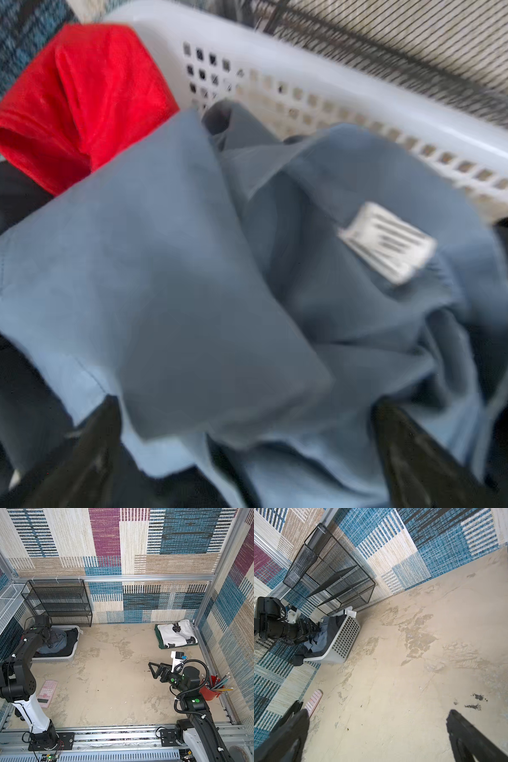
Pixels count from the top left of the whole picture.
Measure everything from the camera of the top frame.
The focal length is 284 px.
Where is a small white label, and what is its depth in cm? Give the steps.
Location: (388, 241)
Edge pixels: (355, 217), (421, 268)
Size in pixels = √((421 − 355)² + (268 − 217)²) = 83 px
Physical size ≈ 2.7 cm
Distance = focal length × physical size / size in pixels = 284 × 2.7 / 83 = 9.2 cm
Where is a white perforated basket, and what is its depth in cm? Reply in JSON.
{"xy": [361, 110], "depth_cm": 15.9}
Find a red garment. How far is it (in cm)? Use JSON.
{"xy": [76, 100], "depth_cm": 17.8}
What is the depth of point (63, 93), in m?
0.17
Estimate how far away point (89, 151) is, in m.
0.19
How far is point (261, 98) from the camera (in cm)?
18.0
